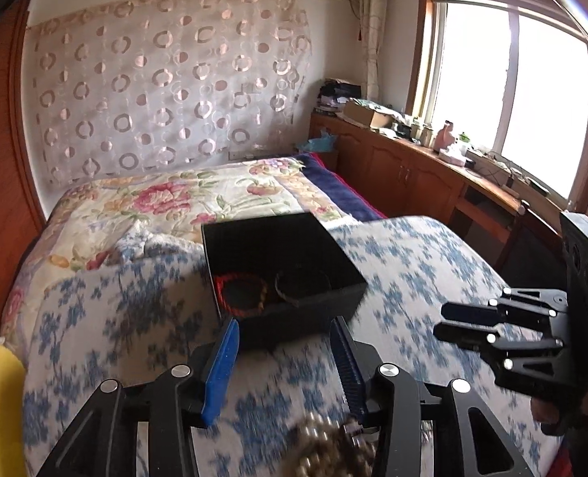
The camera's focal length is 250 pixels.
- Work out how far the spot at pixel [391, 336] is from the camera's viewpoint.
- About 22.8 centimetres.
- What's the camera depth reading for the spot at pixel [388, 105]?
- About 181.2 centimetres.
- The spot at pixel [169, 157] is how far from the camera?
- About 175.8 centimetres.
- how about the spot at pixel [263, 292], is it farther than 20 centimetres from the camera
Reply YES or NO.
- YES.
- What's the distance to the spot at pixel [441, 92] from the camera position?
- About 147.8 centimetres.
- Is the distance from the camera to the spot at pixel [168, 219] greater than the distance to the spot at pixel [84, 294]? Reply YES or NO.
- YES.
